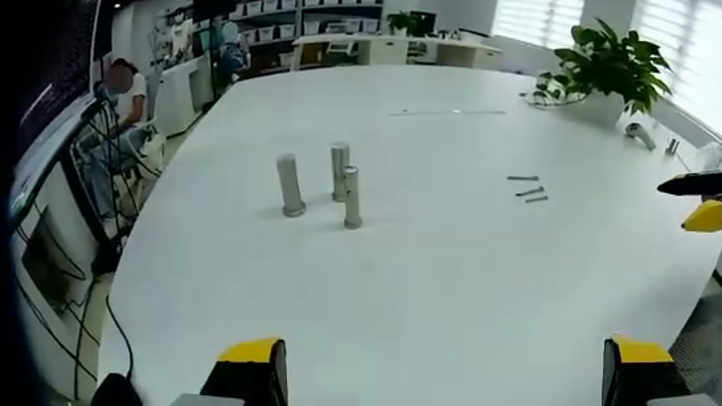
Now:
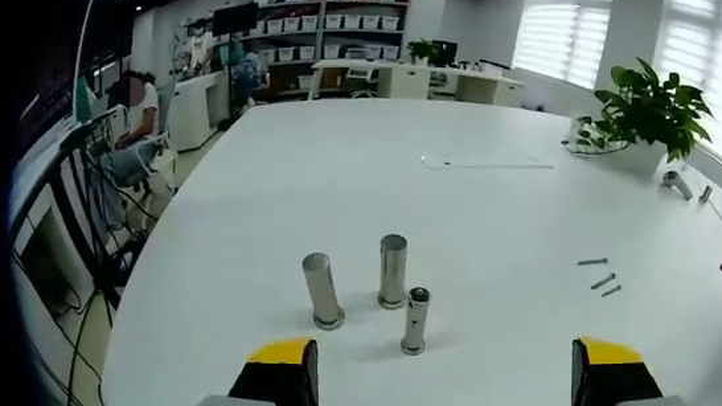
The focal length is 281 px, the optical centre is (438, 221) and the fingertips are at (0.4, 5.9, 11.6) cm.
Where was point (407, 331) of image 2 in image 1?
[347, 209]
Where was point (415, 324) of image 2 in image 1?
[352, 202]
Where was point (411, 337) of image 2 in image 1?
[350, 214]
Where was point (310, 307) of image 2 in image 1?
[281, 205]
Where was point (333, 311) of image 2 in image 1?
[298, 203]
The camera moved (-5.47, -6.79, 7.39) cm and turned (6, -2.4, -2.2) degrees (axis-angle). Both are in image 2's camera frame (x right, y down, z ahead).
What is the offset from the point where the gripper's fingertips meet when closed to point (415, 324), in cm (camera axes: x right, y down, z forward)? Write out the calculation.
Match in image 1: (352, 202)
Lens distortion: too large to triangulate
Depth ≈ 17.4 cm
Right of the camera ≈ -1.5 cm
Down from the camera ≈ 6.7 cm
Offset = (right, down, depth) - fingertips = (-1.5, 6.7, 17.4) - (0.4, 5.9, 11.6) = (-1.9, 0.8, 5.8) cm
Between the fingers? no
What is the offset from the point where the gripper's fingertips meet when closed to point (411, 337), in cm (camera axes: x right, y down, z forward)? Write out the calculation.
Match in image 1: (350, 214)
Lens distortion: too large to triangulate
Depth ≈ 18.5 cm
Right of the camera ≈ -1.9 cm
Down from the camera ≈ 8.2 cm
Offset = (right, down, depth) - fingertips = (-1.9, 8.2, 18.5) - (0.4, 5.9, 11.6) = (-2.3, 2.3, 6.9) cm
Between the fingers? no
